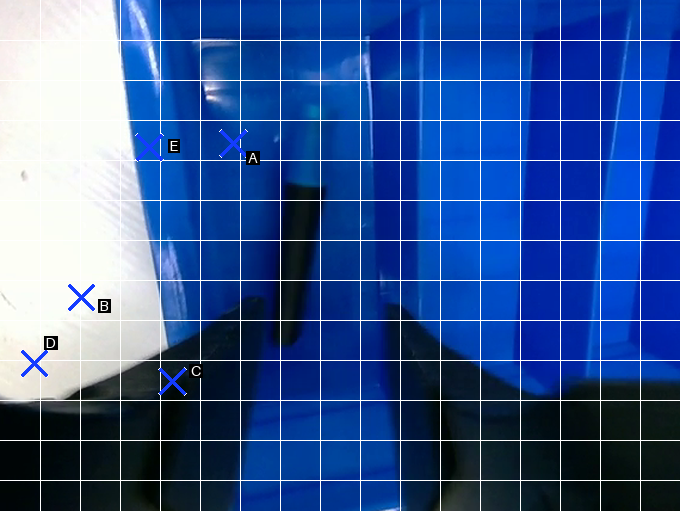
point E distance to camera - 0.129 m
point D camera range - 0.218 m
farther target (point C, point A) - point A
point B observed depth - 0.215 m
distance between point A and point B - 0.100 m
